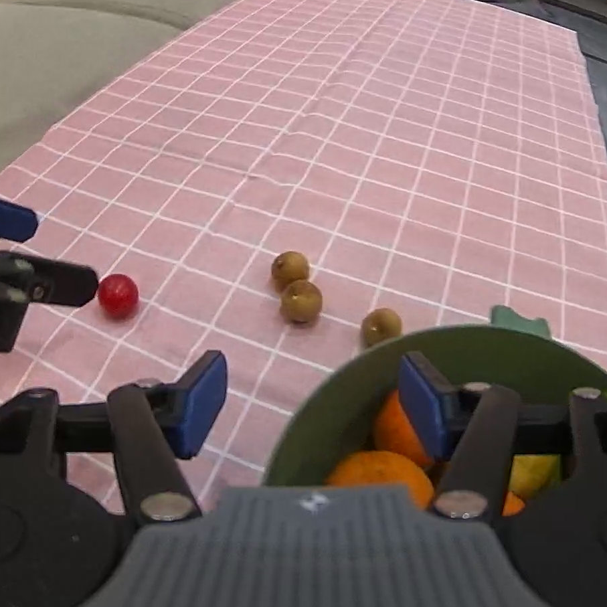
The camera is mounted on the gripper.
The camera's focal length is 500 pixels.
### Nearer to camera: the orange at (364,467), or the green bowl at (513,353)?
orange

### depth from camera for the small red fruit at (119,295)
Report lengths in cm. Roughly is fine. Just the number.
31

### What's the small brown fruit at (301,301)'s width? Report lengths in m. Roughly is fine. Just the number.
0.03

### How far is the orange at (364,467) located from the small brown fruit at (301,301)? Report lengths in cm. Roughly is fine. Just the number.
14

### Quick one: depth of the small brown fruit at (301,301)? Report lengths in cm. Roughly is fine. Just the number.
32

